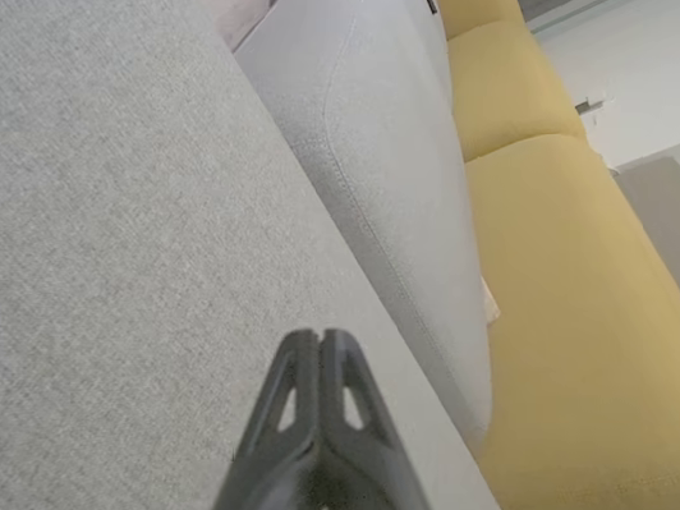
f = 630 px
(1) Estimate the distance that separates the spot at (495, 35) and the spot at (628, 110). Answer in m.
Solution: They're about 0.62 metres apart.
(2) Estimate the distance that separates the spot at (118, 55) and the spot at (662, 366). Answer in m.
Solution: They're about 0.92 metres apart.
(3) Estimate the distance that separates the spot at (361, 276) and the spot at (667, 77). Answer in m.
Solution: They're about 2.30 metres apart.
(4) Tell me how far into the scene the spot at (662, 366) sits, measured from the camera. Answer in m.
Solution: That's 0.93 metres.
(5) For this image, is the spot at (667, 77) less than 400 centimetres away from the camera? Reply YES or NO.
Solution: YES
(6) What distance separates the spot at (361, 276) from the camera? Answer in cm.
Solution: 48 centimetres, roughly.
